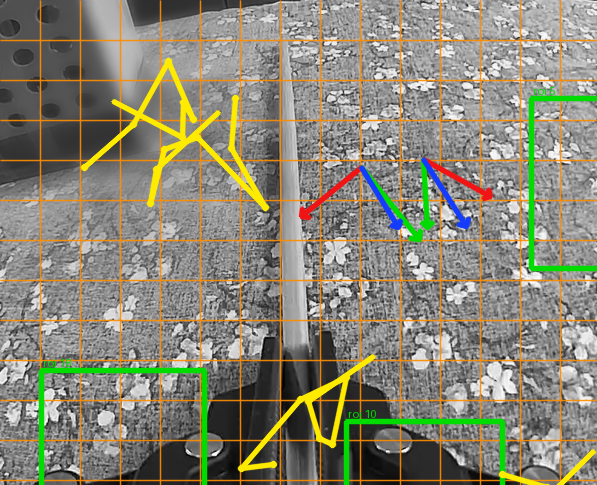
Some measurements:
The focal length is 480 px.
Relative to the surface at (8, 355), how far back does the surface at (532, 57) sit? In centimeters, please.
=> Approx. 8.6 cm
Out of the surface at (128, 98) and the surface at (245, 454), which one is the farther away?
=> The surface at (128, 98)
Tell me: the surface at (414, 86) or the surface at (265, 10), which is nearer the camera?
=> The surface at (414, 86)
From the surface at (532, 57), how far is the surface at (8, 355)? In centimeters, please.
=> Approx. 28.2 cm
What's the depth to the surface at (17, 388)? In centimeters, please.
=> Approx. 13.1 cm
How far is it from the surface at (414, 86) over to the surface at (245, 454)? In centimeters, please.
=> Approx. 18.6 cm
